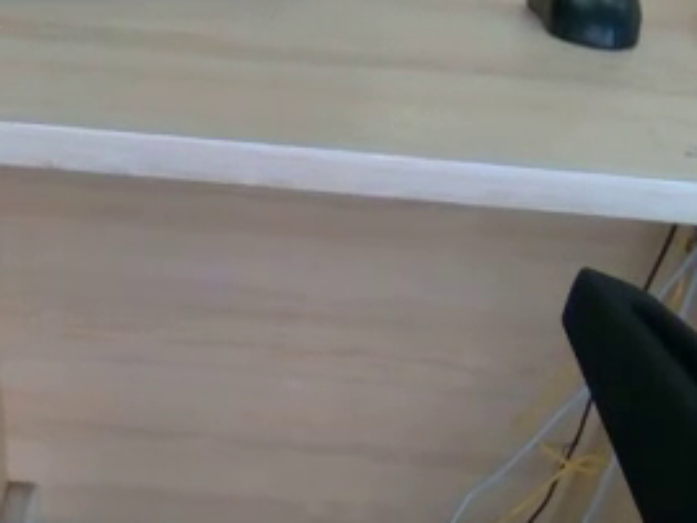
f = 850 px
point x=558, y=200 distance from lens:
37.2 cm
farther target (point x=408, y=446, point x=291, y=283):
Point x=408, y=446
spatial distance point x=408, y=446 to point x=291, y=283:
29.6 cm
point x=625, y=138 to point x=558, y=200 dist:
6.3 cm
camera range to point x=550, y=24:
54.2 cm
point x=625, y=138 distance from viewpoint:
41.4 cm
point-to-point distance point x=550, y=24–point x=610, y=161:
18.3 cm
depth to point x=610, y=161:
38.6 cm
